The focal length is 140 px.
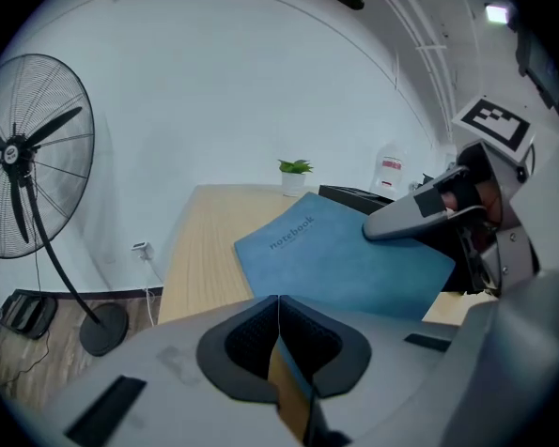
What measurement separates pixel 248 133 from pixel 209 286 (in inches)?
30.80

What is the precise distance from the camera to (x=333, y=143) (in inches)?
37.33

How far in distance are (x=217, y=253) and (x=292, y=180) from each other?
1.450 ft

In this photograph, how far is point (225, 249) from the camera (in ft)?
0.677

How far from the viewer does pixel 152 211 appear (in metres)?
0.601

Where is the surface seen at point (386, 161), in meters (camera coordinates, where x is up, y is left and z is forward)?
(0.633, -1.079, 1.180)

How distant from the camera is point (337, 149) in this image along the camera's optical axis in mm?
990

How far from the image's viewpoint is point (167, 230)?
680 mm

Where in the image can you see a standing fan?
[23,156]

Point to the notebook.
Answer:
(339, 255)

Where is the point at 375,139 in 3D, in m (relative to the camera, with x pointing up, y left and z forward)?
(0.836, -0.950, 1.144)

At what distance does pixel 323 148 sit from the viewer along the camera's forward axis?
3.051ft

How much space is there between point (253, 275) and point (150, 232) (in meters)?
0.839

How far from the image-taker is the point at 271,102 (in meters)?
0.656

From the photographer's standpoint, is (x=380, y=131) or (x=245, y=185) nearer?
(x=245, y=185)

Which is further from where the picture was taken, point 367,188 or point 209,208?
point 367,188

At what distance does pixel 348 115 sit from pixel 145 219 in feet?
5.050

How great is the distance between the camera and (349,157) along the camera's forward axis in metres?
1.074

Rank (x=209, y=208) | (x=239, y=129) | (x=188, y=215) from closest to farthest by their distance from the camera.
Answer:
1. (x=188, y=215)
2. (x=209, y=208)
3. (x=239, y=129)
